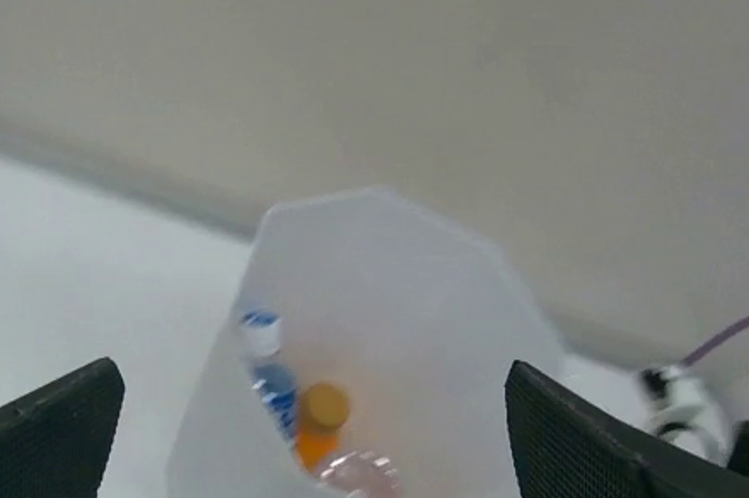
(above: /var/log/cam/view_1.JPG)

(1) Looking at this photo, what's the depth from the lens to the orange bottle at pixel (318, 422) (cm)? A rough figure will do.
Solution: 52 centimeters.
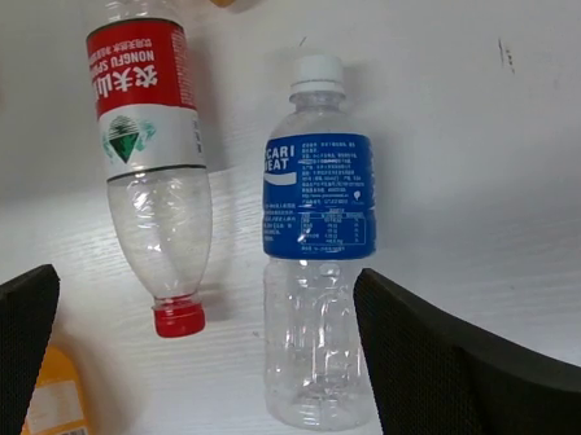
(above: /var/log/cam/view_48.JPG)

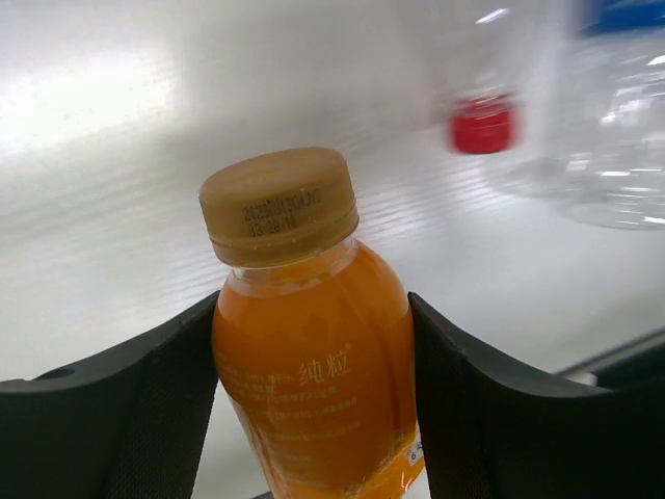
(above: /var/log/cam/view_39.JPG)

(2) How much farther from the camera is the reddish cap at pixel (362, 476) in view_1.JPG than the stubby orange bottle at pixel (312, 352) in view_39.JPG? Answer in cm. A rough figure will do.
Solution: 43 centimeters.
